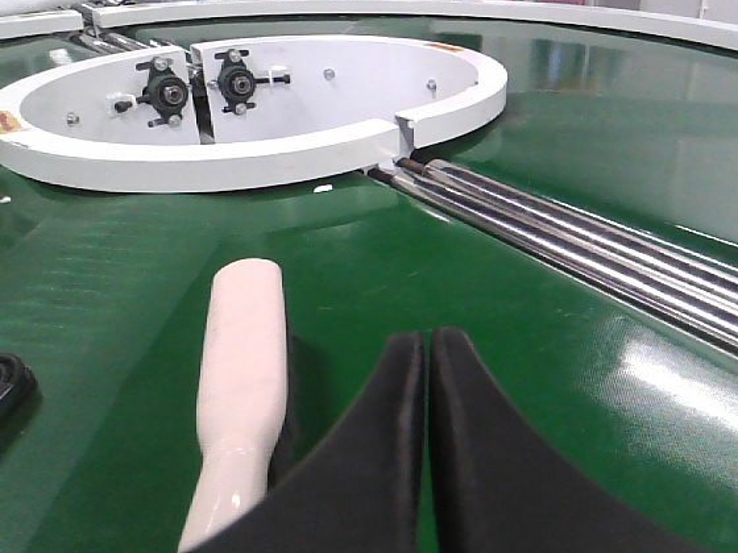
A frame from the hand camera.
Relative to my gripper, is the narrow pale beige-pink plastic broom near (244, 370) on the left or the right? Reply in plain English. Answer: To reach the narrow pale beige-pink plastic broom near (244, 370), the hand has to go left.
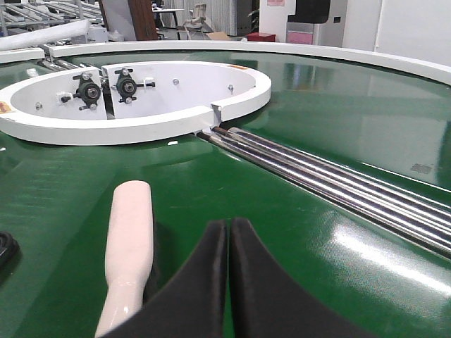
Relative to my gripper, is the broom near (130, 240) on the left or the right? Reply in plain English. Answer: To reach the broom near (130, 240), the hand has to go left.
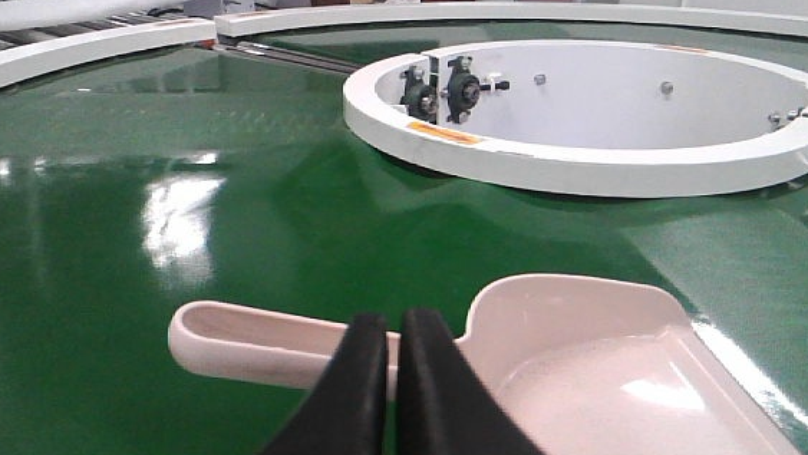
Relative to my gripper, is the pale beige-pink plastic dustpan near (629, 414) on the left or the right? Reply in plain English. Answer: To reach the pale beige-pink plastic dustpan near (629, 414), the hand has to go right.
